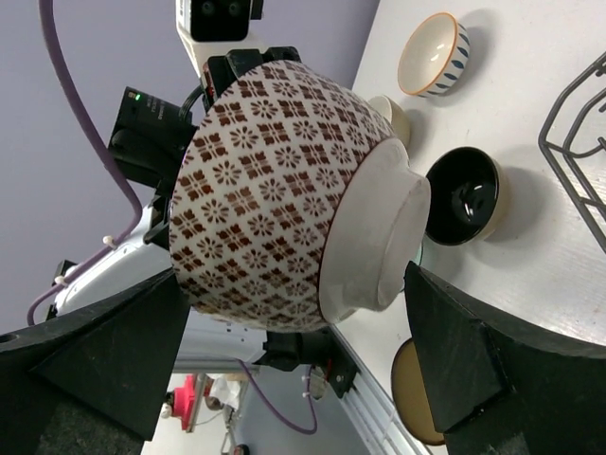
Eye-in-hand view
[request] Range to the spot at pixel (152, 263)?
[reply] 37.8 cm.
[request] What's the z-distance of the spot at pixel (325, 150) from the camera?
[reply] 11.2 cm.
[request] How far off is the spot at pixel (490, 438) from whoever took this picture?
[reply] 7.8 cm.
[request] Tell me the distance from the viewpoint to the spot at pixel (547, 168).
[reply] 38.7 cm.
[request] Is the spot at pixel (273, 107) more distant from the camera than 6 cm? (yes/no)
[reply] Yes.
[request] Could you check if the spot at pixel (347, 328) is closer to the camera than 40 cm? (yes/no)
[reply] No.
